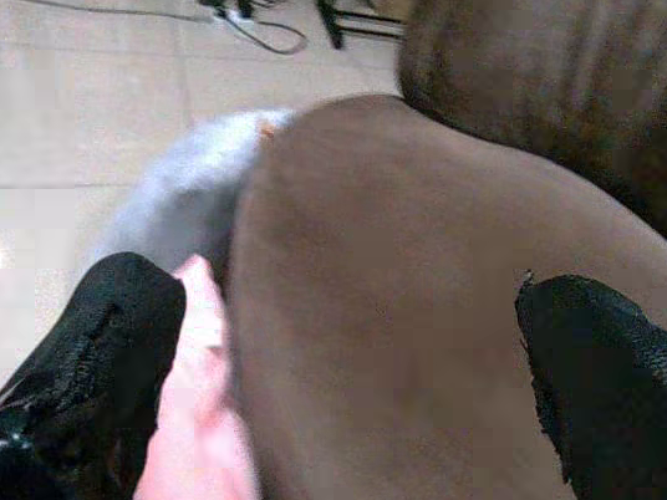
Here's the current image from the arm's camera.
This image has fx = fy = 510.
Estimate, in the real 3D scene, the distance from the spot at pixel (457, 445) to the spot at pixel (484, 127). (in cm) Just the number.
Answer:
45.5
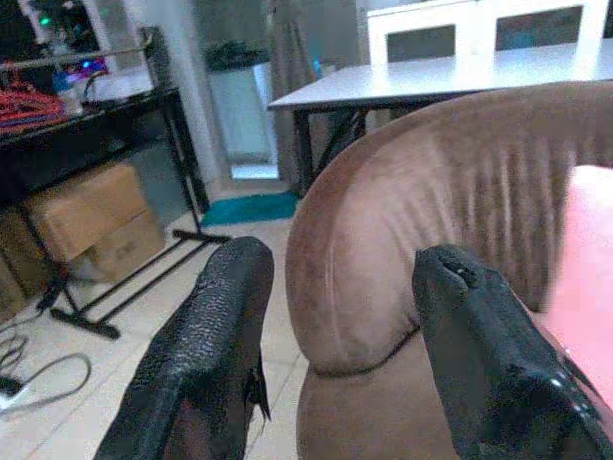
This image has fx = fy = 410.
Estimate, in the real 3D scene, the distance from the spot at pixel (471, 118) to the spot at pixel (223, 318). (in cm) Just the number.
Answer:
74.1
